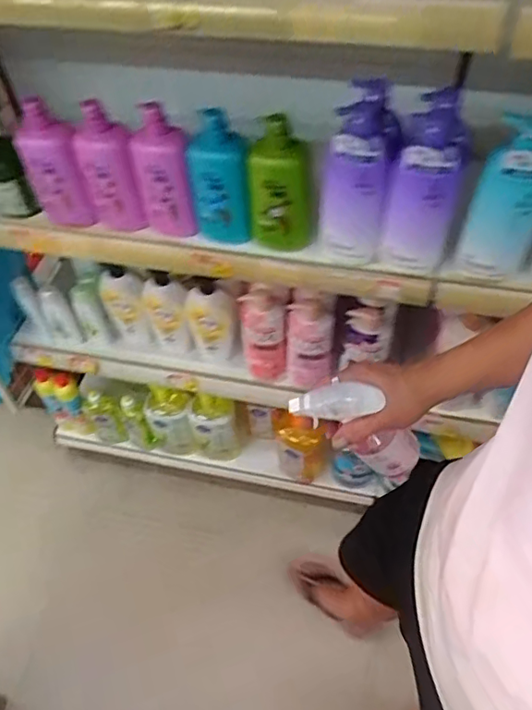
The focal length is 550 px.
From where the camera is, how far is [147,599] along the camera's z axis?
4.630 ft

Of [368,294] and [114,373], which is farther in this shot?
[114,373]

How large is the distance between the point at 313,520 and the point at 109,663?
606mm

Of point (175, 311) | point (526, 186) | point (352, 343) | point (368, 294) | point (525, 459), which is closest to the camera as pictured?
point (525, 459)

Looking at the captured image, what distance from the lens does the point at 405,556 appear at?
2.430 feet

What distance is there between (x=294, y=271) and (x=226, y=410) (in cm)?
49.2

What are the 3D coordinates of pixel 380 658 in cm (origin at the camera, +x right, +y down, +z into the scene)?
(27.9, 73.7, 133.0)

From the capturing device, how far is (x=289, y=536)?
146.3 centimetres

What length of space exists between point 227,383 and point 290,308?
28.5 cm

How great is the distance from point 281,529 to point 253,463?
0.221 metres

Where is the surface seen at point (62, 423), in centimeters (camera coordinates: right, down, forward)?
(-55.6, 18.8, 149.6)

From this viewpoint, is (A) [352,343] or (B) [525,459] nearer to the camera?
(B) [525,459]

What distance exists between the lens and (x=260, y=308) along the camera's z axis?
1.012m

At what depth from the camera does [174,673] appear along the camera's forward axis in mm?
1339

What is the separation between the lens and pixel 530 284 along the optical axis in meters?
0.792

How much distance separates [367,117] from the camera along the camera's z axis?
2.285 feet

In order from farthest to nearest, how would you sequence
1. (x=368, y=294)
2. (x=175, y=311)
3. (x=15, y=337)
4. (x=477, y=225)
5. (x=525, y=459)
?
(x=15, y=337) → (x=175, y=311) → (x=368, y=294) → (x=477, y=225) → (x=525, y=459)

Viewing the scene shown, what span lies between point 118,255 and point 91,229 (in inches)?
2.48

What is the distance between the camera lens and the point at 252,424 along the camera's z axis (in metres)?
1.359

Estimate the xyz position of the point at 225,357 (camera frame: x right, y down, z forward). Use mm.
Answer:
(-87, 5, 1192)

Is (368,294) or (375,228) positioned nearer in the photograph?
(375,228)

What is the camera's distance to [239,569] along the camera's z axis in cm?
145.5

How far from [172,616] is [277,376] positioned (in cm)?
72.3
